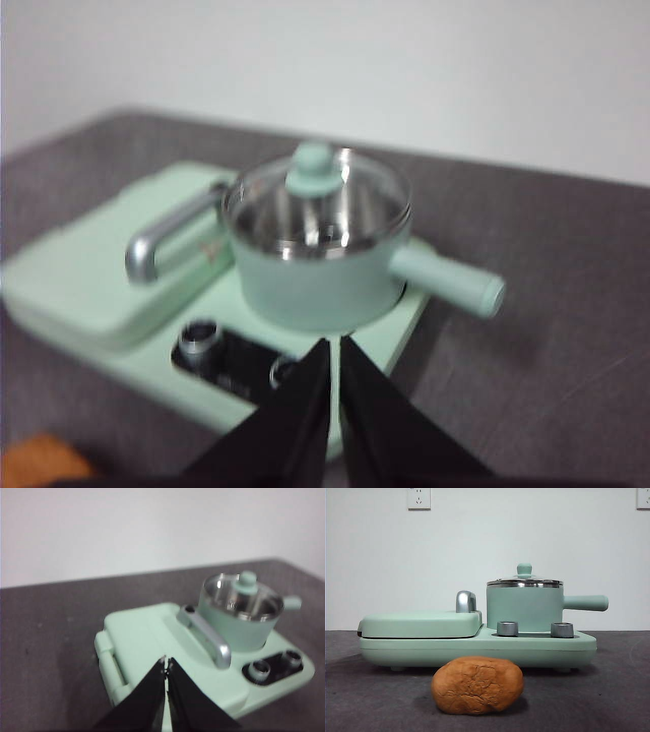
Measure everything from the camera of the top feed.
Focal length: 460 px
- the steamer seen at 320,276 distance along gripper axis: 8 in
